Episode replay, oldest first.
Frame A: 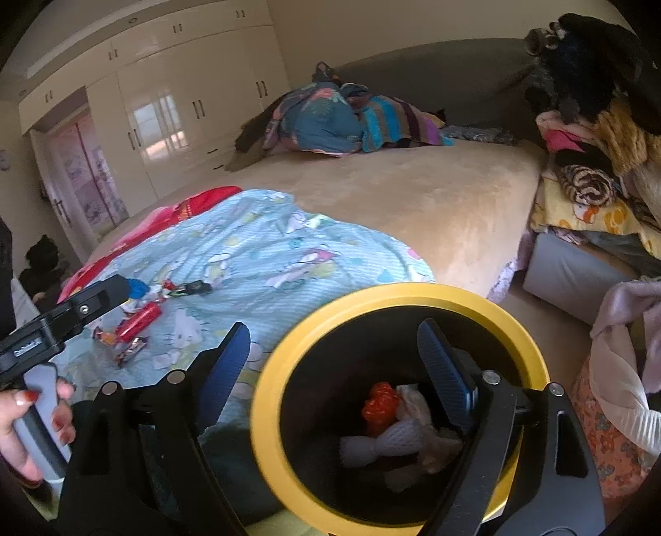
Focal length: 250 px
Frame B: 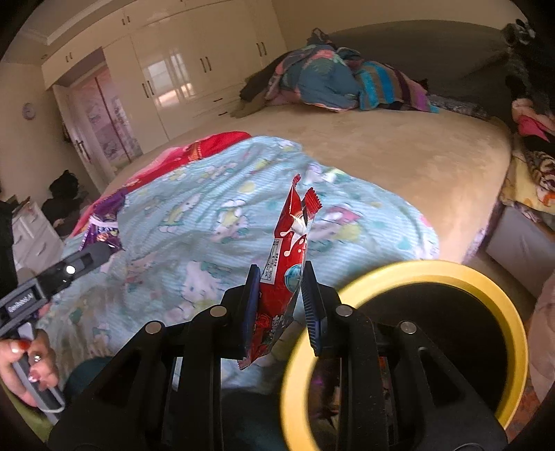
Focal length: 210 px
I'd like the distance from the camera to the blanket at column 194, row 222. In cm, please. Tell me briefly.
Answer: Depth: 43.7 centimetres.
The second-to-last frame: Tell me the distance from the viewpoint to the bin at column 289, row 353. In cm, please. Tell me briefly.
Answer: 25.2 centimetres from the camera.
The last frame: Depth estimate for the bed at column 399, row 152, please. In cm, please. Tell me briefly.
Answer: Around 48.8 centimetres.
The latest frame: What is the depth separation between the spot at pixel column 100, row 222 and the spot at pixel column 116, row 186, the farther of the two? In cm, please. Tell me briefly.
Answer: My estimate is 91.7 centimetres.
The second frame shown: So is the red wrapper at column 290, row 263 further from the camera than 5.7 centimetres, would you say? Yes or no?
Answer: yes
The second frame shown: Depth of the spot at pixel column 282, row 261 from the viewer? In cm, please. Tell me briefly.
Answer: It's roughly 11.2 centimetres from the lens.
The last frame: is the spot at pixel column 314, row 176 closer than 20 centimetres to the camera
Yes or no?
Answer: no
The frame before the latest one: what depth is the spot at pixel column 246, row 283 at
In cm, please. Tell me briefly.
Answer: Roughly 40.3 centimetres from the viewpoint.
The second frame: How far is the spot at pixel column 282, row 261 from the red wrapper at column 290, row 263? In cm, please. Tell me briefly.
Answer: 0.4 centimetres or so.
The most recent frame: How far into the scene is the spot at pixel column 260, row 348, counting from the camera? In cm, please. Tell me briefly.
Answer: I'd say 10.0 centimetres.
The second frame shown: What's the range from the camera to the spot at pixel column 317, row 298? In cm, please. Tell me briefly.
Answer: Close to 8.9 centimetres.
